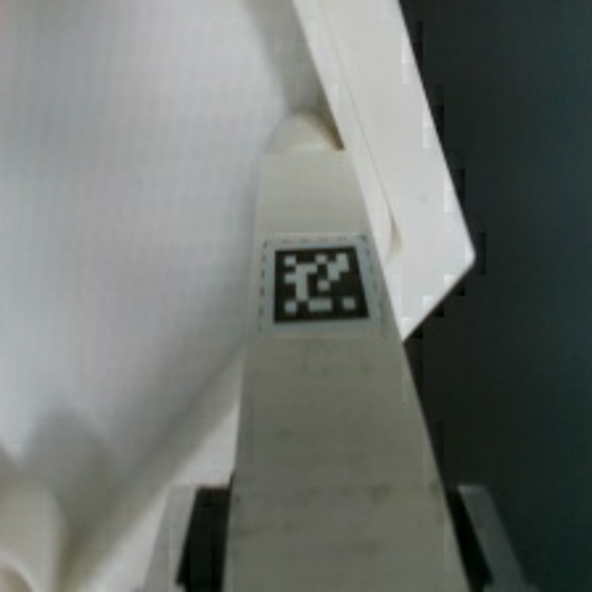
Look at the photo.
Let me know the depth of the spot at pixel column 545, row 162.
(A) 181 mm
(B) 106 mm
(A) 181 mm
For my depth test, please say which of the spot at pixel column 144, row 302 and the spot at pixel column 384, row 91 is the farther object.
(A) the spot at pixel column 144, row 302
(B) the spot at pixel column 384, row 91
(A) the spot at pixel column 144, row 302
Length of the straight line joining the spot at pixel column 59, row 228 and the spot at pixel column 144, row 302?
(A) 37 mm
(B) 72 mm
(A) 37 mm
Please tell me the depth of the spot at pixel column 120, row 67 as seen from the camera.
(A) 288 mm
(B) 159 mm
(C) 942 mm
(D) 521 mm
(B) 159 mm
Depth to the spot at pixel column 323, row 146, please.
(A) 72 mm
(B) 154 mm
(B) 154 mm
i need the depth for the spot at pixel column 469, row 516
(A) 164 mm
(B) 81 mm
(B) 81 mm
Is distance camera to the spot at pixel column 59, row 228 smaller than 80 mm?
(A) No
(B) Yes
(A) No
